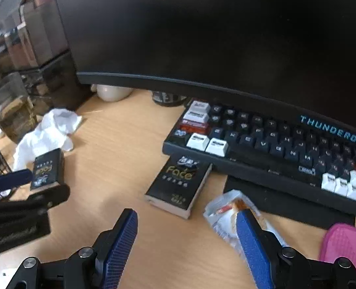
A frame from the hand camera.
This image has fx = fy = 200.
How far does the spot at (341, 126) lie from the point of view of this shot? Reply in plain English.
The spot at (341, 126) sits 4.5 inches from the camera.
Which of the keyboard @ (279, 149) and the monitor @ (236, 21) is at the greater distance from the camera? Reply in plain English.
Of the two, the keyboard @ (279, 149) and the monitor @ (236, 21), the farther is the keyboard.
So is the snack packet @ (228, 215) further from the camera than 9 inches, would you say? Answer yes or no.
No.
